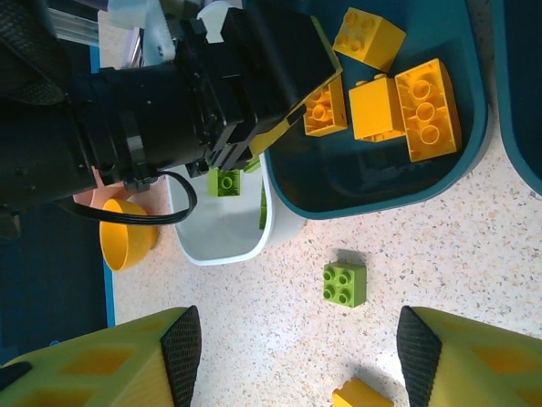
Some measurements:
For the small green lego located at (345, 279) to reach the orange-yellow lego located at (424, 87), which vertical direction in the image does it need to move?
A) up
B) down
A)
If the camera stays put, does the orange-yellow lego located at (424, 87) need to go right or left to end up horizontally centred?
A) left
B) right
A)
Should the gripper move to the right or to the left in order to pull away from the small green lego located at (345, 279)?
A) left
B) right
A)
